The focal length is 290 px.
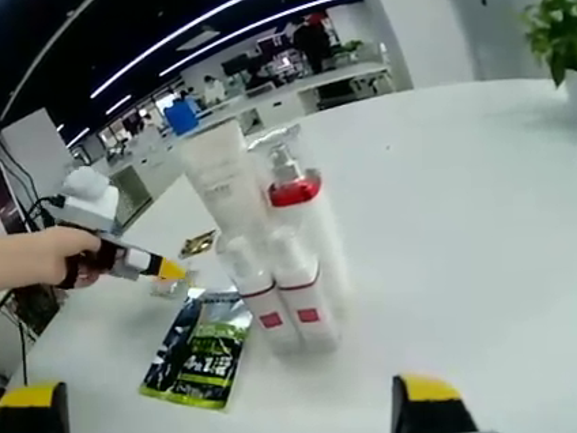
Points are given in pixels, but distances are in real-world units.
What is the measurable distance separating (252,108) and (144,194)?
2.096m

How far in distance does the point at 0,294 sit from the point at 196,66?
529.6 centimetres

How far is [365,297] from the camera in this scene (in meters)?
0.258

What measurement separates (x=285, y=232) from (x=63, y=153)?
15.413ft

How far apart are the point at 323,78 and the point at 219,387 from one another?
2.889m

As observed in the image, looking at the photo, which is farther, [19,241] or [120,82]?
[120,82]

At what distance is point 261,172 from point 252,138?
947 millimetres

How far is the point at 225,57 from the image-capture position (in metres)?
4.558

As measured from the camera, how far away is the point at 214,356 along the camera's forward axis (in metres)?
0.246

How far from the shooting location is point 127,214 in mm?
3343

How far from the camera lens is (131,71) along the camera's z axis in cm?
425.9

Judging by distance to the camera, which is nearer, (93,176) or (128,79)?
(93,176)

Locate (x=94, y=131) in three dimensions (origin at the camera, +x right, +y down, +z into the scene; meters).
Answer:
(-3.645, -1.832, 4.487)

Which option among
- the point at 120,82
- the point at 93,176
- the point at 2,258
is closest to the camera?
the point at 2,258

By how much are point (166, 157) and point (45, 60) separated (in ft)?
7.841

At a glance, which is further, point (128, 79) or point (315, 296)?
point (128, 79)

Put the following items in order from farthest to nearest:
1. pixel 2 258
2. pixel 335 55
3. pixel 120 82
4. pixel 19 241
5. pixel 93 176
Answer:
pixel 120 82, pixel 335 55, pixel 93 176, pixel 19 241, pixel 2 258

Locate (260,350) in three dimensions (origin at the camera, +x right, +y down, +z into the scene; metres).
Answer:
(-0.023, 0.123, 0.242)

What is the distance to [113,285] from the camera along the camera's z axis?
1.518 feet

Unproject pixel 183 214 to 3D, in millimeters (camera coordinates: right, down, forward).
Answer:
(-248, -8, 645)

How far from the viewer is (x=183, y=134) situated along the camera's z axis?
2765mm

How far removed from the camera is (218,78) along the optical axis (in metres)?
4.735

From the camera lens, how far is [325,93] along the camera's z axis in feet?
9.620
